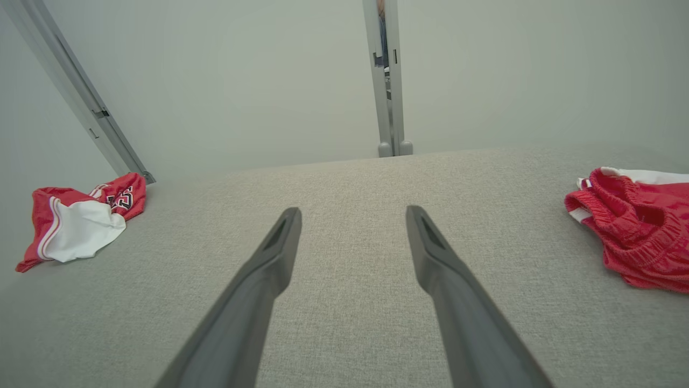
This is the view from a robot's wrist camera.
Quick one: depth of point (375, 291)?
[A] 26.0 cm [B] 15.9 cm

A

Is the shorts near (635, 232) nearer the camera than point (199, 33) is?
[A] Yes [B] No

A

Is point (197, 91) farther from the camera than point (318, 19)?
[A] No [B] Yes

B

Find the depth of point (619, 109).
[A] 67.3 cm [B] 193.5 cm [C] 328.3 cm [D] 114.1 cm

A

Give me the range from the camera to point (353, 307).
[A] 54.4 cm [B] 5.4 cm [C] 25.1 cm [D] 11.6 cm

C

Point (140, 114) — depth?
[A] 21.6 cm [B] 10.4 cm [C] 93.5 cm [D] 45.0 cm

C

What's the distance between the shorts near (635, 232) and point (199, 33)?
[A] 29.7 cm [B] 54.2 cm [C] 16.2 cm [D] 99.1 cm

D

